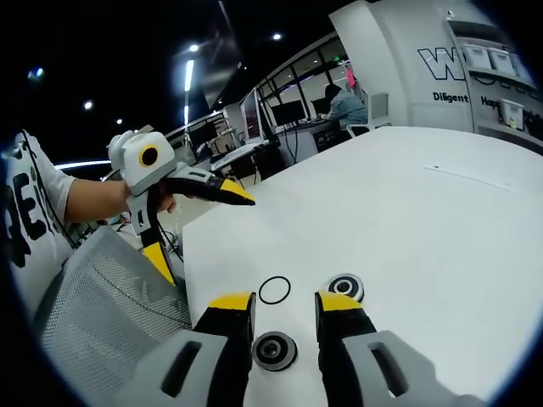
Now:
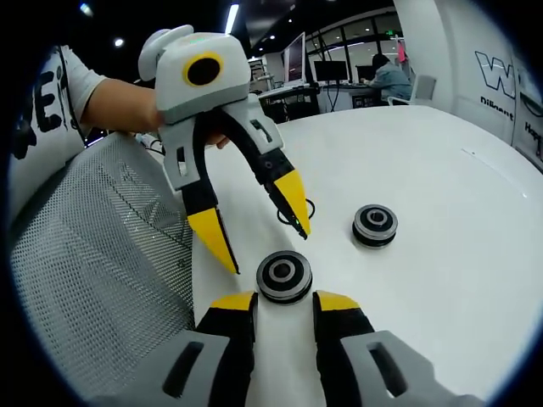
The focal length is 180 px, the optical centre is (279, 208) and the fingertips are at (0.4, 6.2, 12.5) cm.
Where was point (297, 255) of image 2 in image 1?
[281, 335]
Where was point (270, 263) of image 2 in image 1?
[261, 343]
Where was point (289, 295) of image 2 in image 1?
[279, 366]
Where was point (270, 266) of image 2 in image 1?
[261, 346]
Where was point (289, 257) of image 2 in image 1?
[275, 337]
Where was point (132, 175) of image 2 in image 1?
[124, 269]
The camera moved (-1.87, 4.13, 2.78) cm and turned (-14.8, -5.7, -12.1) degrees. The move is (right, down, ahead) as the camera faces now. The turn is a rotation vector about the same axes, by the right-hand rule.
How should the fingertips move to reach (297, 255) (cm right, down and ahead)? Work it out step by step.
In image 1: (281, 335)
Lens distortion: too large to triangulate
Depth by eye: about 13.4 cm
Right of the camera = (x - centre x) * depth / focal length = (297 - 279) * 13.4 / 180 = 1.3 cm
Down from the camera = (y - centre y) * depth / focal length = (255 - 208) * 13.4 / 180 = 3.5 cm
Offset = (right, down, depth) - fingertips = (1.3, 3.5, 13.4) - (0.4, 6.2, 12.5) = (0.9, -2.7, 0.9) cm
Between the fingers? no
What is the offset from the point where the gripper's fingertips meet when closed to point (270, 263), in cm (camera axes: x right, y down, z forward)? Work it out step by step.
In image 1: (261, 343)
Lens distortion: too large to triangulate
Depth by eye: about 13.4 cm
Right of the camera: about -0.7 cm
Down from the camera: about 4.3 cm
Offset = (right, down, depth) - fingertips = (-0.7, 4.3, 13.4) - (0.4, 6.2, 12.5) = (-1.1, -1.9, 0.9) cm
Between the fingers? no
